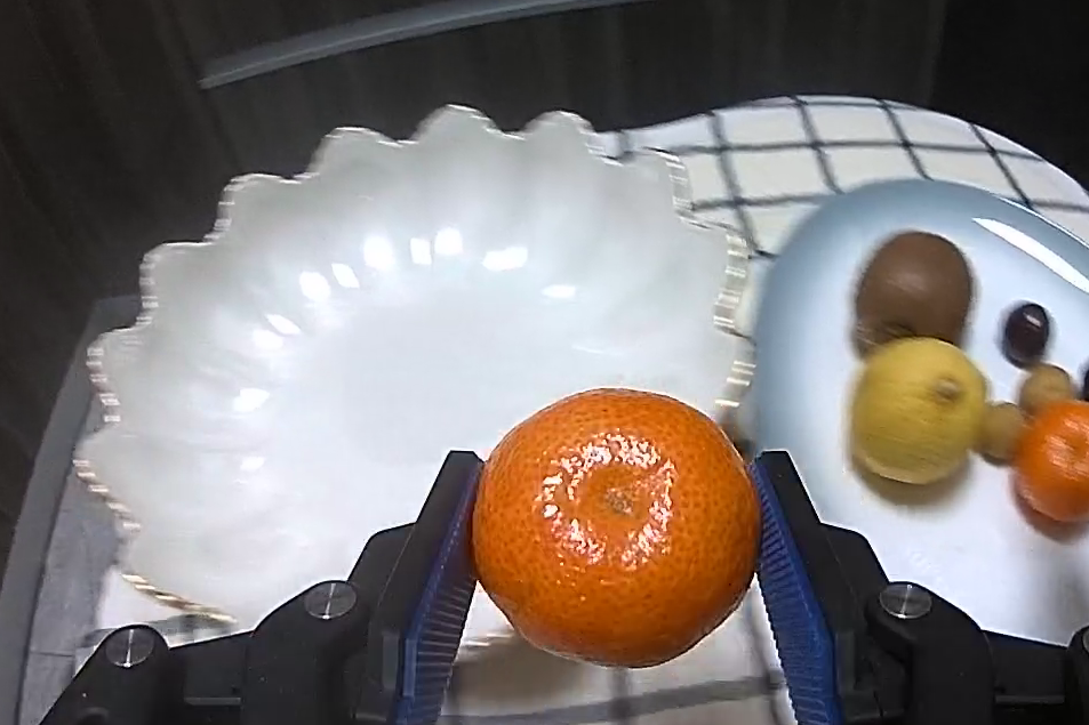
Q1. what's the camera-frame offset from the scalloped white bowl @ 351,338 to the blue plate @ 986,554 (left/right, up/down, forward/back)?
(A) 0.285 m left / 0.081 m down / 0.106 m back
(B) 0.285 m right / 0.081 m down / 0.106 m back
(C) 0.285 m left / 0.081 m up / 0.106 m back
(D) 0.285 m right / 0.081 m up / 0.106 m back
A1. B

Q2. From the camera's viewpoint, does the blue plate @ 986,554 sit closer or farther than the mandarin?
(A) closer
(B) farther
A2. B

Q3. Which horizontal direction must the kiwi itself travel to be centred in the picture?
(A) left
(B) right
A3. A

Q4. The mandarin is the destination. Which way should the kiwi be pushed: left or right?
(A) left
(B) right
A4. A

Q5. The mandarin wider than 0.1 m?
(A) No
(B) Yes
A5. A

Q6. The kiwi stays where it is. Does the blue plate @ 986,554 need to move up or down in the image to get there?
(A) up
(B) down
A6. A

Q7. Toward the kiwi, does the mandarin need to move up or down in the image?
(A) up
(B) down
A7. A

